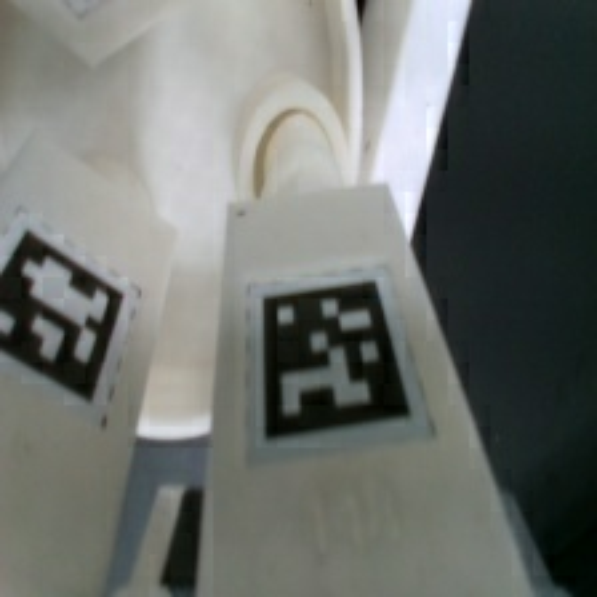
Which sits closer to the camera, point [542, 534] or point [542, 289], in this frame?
Point [542, 289].
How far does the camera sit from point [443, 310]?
20.1cm.
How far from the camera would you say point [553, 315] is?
22.6cm.
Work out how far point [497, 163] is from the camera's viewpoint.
19.1cm.
